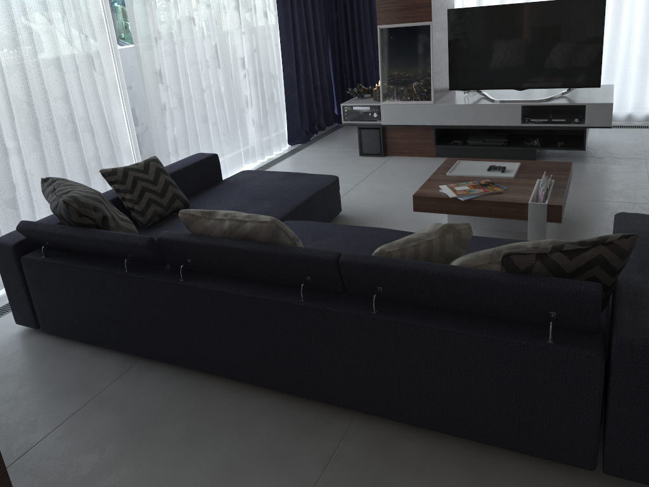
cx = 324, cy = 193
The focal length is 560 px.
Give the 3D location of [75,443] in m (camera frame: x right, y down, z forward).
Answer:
(-0.91, 0.91, 2.05)

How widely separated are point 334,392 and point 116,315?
106cm

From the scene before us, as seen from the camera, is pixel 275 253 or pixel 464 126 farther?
pixel 464 126

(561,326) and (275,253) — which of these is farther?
(275,253)

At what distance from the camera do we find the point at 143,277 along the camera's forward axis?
2.31 m

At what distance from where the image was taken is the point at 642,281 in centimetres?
178

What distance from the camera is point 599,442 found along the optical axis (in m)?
1.83

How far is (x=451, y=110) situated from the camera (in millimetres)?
4897

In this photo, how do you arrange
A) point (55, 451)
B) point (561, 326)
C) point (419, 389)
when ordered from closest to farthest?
point (561, 326)
point (419, 389)
point (55, 451)

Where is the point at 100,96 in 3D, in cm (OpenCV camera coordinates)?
(-152, -66, 379)

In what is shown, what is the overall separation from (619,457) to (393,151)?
3.89 meters

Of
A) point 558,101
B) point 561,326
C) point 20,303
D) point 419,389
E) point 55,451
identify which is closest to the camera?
point 561,326

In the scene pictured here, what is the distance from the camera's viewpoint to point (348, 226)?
301 centimetres

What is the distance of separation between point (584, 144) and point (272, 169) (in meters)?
2.71

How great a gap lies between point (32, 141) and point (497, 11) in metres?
3.65

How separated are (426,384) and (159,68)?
10.6 ft

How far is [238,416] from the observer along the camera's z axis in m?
2.11

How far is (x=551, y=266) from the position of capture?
1.69m

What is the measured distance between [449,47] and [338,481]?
13.1 ft

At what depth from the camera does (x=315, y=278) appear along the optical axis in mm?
2018

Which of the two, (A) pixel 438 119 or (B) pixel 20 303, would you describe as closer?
(B) pixel 20 303

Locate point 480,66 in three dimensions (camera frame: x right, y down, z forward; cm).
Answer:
(135, -110, 487)

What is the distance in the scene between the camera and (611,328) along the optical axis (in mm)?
1718
